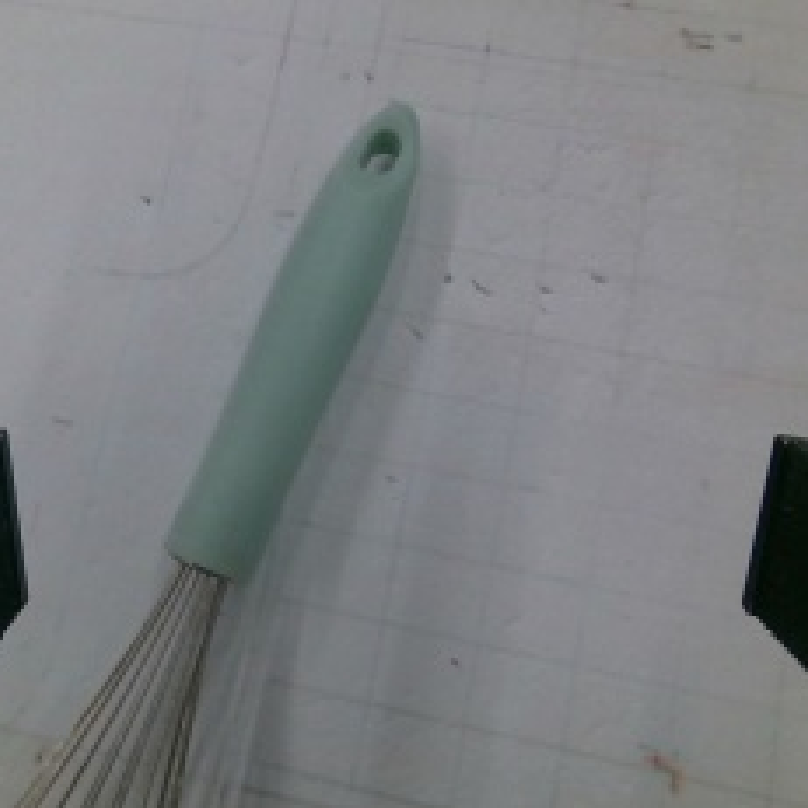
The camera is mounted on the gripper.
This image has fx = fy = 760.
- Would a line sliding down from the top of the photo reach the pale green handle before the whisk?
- yes
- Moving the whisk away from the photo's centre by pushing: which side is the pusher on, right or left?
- right
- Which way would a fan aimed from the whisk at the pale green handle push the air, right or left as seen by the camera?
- right
